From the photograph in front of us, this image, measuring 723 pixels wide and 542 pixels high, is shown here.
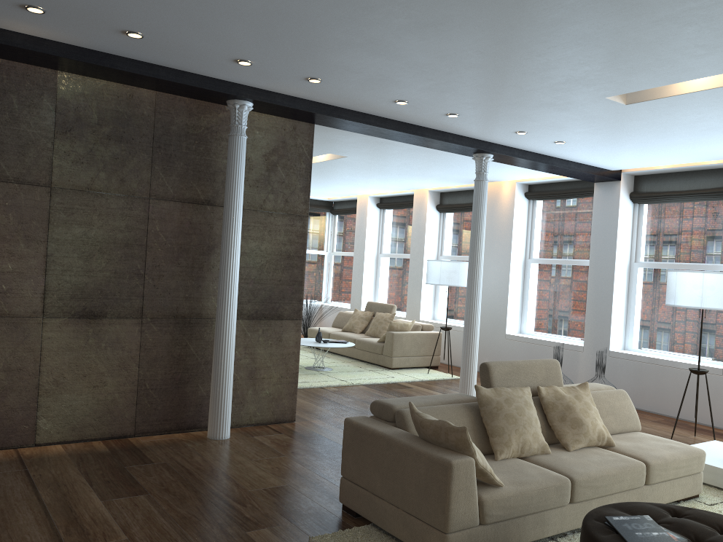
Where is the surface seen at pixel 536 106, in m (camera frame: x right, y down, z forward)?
(1.48, -1.39, 5.46)

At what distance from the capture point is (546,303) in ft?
31.9

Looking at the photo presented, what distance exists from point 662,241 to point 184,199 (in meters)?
6.05

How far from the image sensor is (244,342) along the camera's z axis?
5.94 m

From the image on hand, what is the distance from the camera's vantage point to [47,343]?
499 cm

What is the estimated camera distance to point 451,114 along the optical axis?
19.4ft

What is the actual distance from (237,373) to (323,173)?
507 centimetres

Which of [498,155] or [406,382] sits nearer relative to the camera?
[498,155]

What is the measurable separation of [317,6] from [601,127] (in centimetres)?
345

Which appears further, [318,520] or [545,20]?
[318,520]

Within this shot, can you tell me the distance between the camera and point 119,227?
5265 millimetres

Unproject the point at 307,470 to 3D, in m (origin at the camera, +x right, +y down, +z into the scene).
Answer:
(-0.40, 1.50, 4.83)

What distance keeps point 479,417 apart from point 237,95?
321cm

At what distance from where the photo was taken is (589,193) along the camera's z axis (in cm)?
909

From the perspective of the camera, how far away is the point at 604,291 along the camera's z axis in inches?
336

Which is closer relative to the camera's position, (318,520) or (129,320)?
(318,520)

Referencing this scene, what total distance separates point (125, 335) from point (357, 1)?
10.9 feet

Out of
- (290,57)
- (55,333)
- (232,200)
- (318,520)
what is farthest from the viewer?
(232,200)

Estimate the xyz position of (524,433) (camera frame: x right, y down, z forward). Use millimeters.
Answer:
(1051, 1051, 4173)

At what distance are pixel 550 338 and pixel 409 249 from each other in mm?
3737

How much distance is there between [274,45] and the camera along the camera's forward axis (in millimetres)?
4347

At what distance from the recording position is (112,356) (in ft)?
17.3

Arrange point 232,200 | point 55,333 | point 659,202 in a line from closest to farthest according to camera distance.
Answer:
point 55,333
point 232,200
point 659,202
